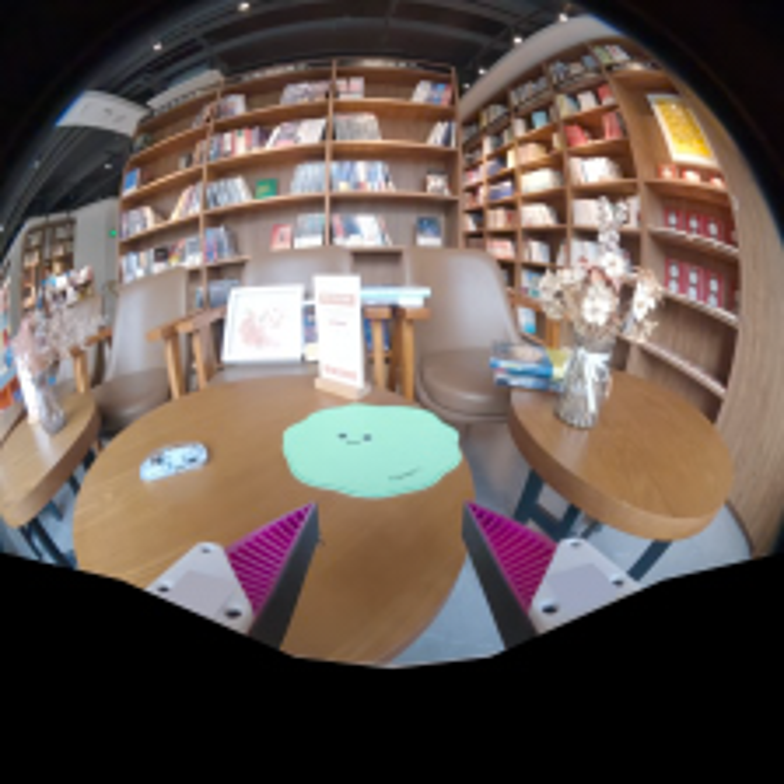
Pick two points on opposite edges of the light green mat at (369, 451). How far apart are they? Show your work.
Real size ≈ 24.2 cm
Edge pixels: (285, 451), (460, 451)
Apparent size = 460 - 285 = 175 px
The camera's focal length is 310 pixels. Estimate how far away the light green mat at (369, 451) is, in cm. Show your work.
Depth = focal length * real size / apparent size = 310 * 24.2 / 175 = 42.9 cm
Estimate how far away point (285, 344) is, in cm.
102.0
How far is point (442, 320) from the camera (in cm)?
115.8
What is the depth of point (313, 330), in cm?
104.0
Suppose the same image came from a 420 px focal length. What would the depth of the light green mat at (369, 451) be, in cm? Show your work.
Depth = focal length * real size / apparent size = 420 * 24.2 / 175 = 58.1 cm
